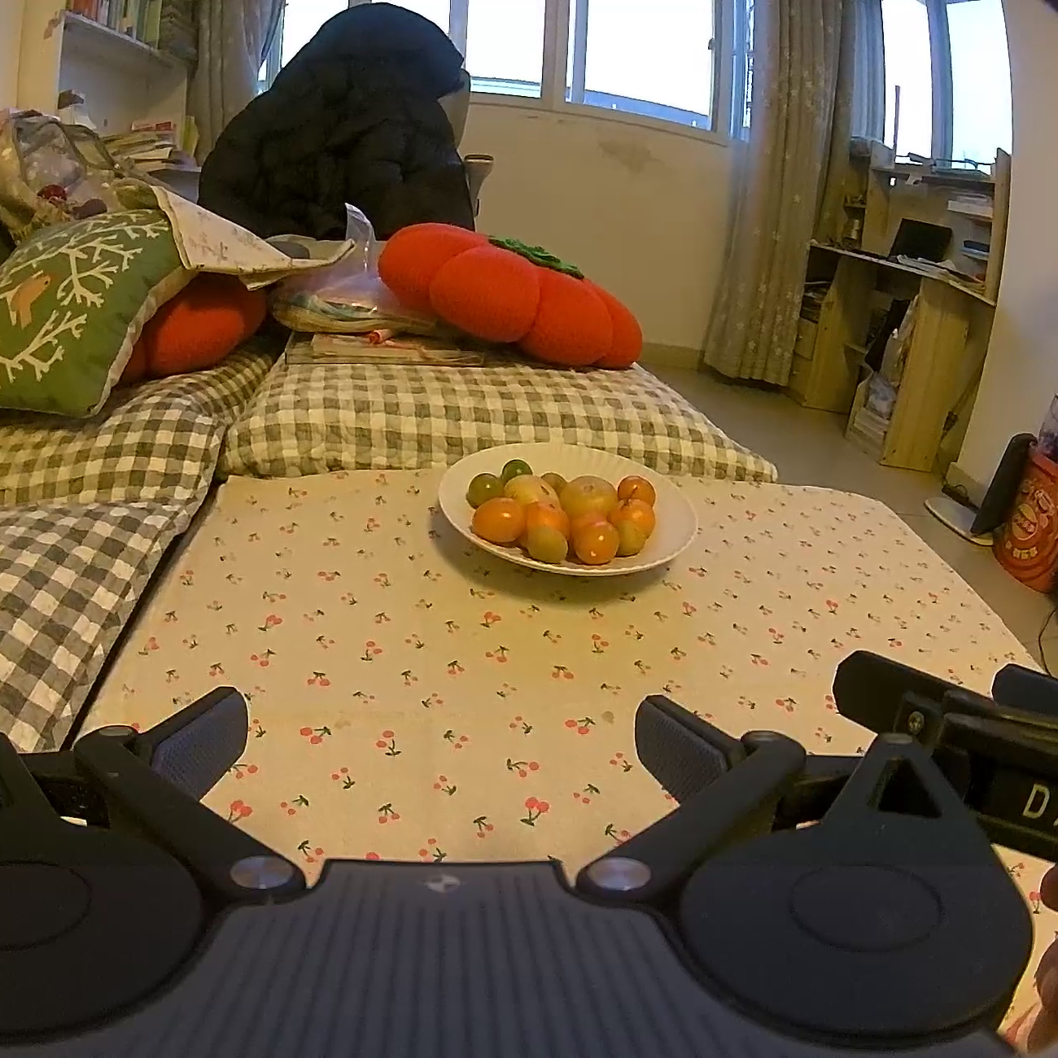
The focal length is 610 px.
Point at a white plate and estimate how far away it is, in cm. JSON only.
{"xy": [674, 512], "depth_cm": 47.7}
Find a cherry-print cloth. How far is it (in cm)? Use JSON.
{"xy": [443, 699], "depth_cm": 35.3}
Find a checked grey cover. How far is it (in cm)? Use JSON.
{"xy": [317, 417], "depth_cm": 57.1}
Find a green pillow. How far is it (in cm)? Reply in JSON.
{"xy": [50, 328], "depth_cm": 48.3}
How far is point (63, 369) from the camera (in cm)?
48.3
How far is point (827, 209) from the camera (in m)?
1.950
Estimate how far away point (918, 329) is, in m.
1.409
